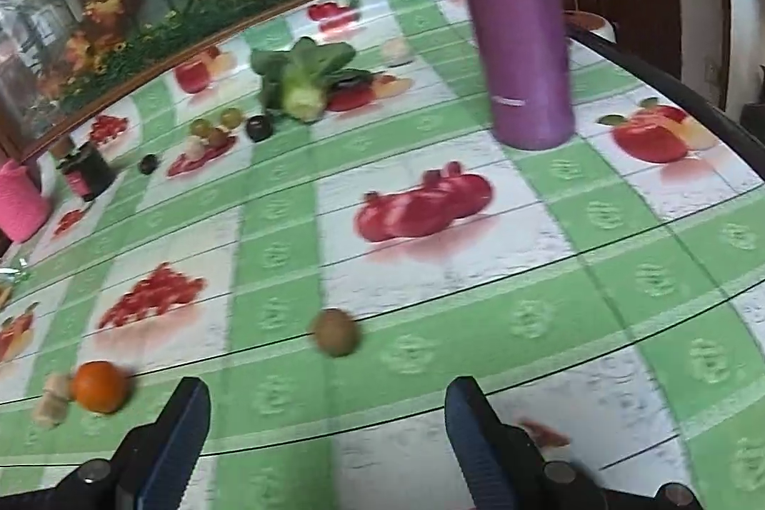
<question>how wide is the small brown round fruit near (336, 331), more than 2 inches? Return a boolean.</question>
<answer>false</answer>
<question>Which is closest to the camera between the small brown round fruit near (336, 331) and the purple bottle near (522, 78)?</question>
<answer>the small brown round fruit</answer>
